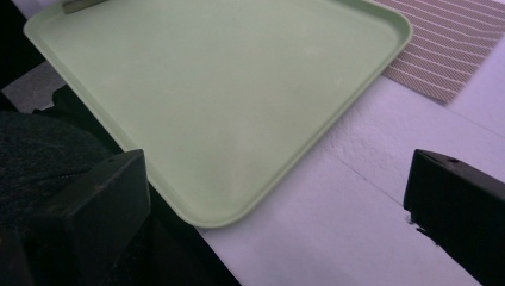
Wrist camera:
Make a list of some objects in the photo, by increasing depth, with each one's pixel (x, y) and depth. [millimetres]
- light green tray: [222, 99]; 233 mm
- striped placemat: [451, 38]; 239 mm

